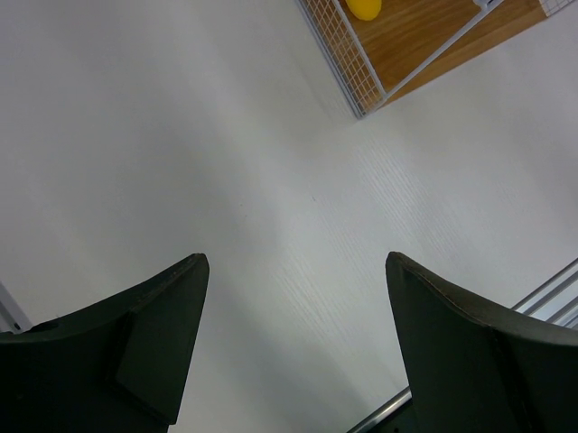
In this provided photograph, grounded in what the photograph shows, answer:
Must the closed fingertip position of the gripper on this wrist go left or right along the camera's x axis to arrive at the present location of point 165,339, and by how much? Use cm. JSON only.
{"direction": "left", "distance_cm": 3.8}

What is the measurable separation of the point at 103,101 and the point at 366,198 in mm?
333

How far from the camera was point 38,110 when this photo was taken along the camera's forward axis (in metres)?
0.394

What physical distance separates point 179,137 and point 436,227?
343 millimetres

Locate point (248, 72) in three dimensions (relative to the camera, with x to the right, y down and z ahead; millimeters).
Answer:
(-54, -175, 426)

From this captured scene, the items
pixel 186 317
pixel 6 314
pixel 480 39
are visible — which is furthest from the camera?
pixel 480 39

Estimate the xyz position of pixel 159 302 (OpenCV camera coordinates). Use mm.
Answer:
(-37, 24, 98)

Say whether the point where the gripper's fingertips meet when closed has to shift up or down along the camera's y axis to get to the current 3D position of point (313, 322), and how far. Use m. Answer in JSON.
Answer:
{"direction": "down", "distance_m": 0.112}

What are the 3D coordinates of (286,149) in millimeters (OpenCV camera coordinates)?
(-8, -83, 433)

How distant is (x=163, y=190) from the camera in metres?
0.413

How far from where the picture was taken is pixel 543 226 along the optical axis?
48.2 centimetres

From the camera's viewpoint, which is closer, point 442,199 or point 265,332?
point 265,332

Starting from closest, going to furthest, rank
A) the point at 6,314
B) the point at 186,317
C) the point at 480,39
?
the point at 186,317
the point at 6,314
the point at 480,39

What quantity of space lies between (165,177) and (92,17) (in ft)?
0.660

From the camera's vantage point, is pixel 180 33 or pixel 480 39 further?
pixel 480 39

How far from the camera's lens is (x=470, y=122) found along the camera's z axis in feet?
1.527

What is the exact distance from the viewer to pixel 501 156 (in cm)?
47.2

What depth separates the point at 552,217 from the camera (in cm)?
48.4

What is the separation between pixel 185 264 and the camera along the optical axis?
125 mm

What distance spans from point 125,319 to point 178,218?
0.349m

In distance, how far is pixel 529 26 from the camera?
0.467 meters

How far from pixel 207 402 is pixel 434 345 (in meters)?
0.403

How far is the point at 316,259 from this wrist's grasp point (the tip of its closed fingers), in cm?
29.2

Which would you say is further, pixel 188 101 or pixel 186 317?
pixel 188 101

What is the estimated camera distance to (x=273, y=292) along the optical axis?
431 millimetres

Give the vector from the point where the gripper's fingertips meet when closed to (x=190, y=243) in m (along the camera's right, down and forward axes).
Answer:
(-0.123, 0.012, 0.268)

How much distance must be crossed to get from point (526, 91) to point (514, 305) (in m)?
0.293
